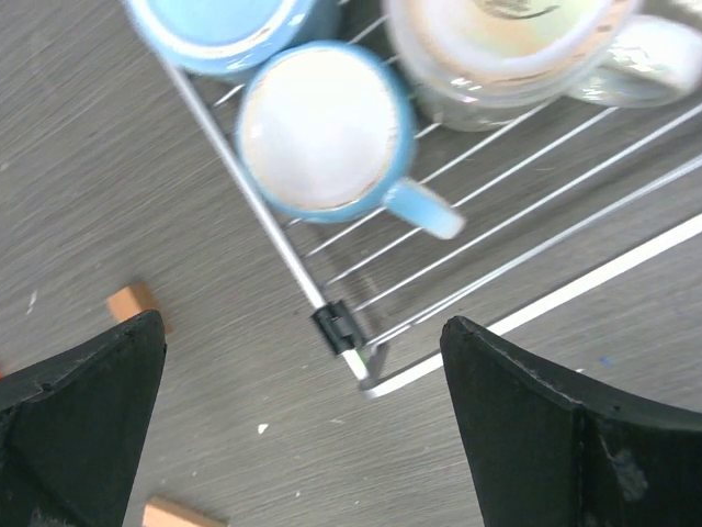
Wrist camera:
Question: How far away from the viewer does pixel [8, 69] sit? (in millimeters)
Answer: Approx. 377 mm

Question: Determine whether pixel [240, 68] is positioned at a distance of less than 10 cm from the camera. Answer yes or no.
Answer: No

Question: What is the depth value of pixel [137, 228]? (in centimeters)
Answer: Approx. 37.9 cm

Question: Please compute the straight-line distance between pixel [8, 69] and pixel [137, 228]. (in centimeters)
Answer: Approx. 17.7 cm

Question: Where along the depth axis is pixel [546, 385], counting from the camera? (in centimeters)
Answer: Approx. 9.1 cm

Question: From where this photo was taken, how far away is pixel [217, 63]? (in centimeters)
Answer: Approx. 22.0 cm

